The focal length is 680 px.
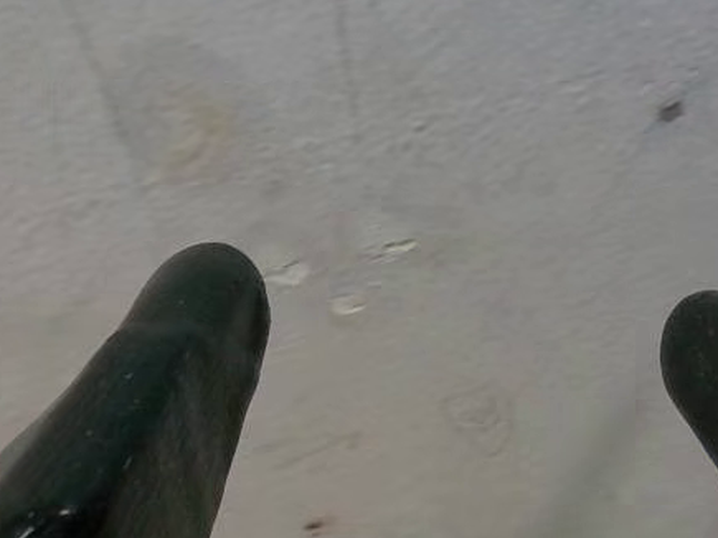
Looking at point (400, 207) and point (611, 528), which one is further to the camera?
point (611, 528)

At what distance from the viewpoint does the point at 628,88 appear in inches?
7.81

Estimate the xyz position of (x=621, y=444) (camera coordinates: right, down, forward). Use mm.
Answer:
(112, 75, 277)

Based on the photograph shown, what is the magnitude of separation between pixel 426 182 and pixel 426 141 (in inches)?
0.57

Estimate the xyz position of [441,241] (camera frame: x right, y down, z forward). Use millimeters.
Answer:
(29, -10, 234)

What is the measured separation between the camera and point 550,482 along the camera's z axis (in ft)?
0.961

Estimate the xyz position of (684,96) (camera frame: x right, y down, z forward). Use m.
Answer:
(0.101, -0.054, 0.197)

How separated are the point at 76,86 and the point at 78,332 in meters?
0.099

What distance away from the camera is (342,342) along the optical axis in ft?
0.862

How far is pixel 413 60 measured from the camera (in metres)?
0.201

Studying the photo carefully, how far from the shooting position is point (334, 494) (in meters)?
0.309

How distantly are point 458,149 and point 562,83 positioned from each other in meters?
0.038

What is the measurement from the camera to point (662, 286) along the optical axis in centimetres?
23.4

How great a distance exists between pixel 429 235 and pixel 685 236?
8.9cm

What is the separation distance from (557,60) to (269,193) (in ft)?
0.338

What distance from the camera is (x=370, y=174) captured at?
0.223 metres

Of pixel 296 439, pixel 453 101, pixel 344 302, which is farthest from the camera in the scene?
pixel 296 439

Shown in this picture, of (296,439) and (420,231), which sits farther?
(296,439)

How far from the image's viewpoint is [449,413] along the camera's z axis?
0.276 m

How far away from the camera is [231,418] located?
8.9 cm

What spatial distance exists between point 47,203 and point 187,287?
17.4 centimetres

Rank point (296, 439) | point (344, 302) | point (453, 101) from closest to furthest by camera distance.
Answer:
point (453, 101) < point (344, 302) < point (296, 439)
